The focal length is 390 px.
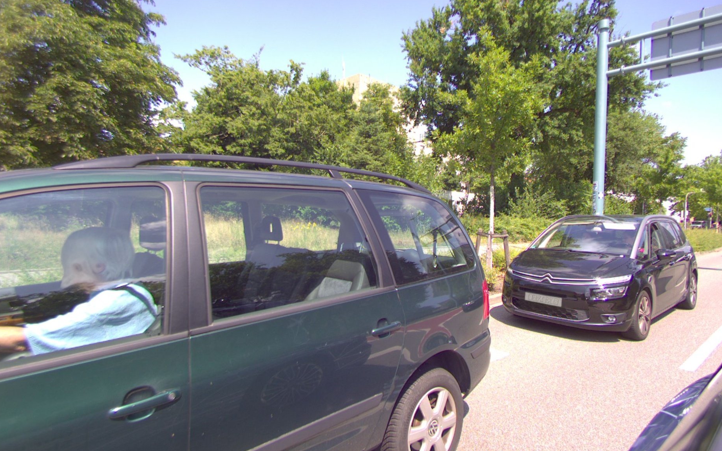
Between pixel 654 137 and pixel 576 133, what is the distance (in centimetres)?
1977

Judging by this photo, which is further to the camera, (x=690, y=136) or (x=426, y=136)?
(x=690, y=136)

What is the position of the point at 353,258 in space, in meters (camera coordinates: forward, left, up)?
(3.76, 0.07, -0.31)

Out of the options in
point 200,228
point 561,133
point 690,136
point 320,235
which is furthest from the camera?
point 690,136

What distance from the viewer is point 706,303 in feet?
23.6

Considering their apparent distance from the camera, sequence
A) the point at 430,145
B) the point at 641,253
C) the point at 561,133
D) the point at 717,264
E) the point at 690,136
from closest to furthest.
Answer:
the point at 641,253 < the point at 430,145 < the point at 717,264 < the point at 561,133 < the point at 690,136

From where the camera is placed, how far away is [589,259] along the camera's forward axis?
527cm

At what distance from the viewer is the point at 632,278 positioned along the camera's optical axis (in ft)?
15.9

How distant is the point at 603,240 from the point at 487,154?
2.90 meters

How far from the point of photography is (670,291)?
570 centimetres

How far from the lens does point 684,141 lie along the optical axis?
3354cm

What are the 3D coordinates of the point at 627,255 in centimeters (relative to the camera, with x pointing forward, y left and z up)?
(513, -349, -38)

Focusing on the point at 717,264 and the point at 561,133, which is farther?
the point at 561,133

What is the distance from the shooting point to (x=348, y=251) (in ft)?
12.2

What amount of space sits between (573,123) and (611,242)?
18534 mm

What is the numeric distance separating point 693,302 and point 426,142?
5743mm

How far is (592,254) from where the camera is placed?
5218 millimetres

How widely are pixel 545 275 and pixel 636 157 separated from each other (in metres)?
37.4

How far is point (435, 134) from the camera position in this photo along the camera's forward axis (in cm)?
857

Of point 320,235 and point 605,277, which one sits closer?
point 320,235

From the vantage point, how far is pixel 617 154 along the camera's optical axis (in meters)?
32.9

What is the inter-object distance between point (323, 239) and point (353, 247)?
1596mm

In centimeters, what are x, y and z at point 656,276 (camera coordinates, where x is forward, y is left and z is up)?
(533, -403, -68)
